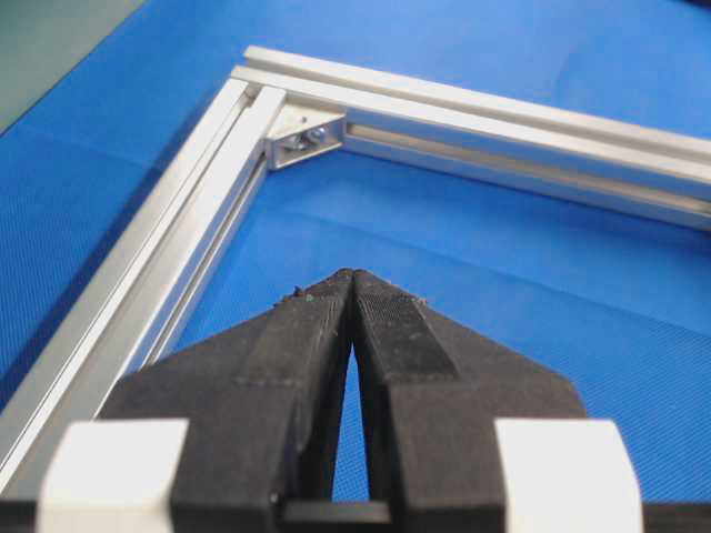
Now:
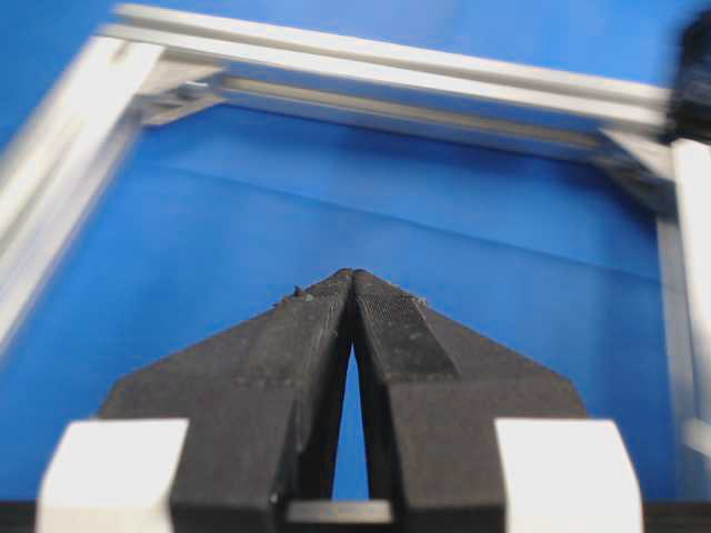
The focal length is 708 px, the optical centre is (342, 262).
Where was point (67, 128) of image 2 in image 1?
[198, 168]
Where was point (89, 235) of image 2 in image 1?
[216, 275]
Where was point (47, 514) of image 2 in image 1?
on the gripper
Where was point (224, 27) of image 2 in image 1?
[346, 74]
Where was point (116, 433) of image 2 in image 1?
on the gripper
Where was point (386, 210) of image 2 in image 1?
[504, 267]
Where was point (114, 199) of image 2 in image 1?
[239, 239]
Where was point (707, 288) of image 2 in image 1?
out of view
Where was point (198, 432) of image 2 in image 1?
on the gripper
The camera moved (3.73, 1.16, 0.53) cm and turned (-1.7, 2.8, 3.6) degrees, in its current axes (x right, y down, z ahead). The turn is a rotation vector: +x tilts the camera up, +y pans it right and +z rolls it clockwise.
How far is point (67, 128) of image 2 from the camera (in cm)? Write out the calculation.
Same point in image 1: (198, 168)
Lens distortion: small
Corrected for the turn = (198, 168) rotated by (1.7, -2.8, -3.6) degrees = (154, 156)
Parallax in x = 154 - 67 = 87 px
Pixels from centre = 154 - 342 = -188 px
Depth = (focal length × move right - pixels from centre × move ahead) / parallax = (708 × 3.73 - (-188) × 0.53) / 87 = (2640.84 - (-99.64)) / 87 = 2740.48 / 87 = 31.5 cm
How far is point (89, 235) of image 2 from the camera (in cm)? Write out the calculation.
Same point in image 1: (216, 275)
Lens distortion: small
Corrected for the turn = (216, 275) rotated by (1.7, -2.8, -3.6) degrees = (180, 263)
Parallax in x = 180 - 89 = 91 px
Pixels from centre = 180 - 342 = -162 px
Depth = (focal length × move right - pixels from centre × move ahead) / parallax = (708 × 3.73 - (-162) × 0.53) / 91 = (2640.84 - (-85.86)) / 91 = 2726.7 / 91 = 30.0 cm
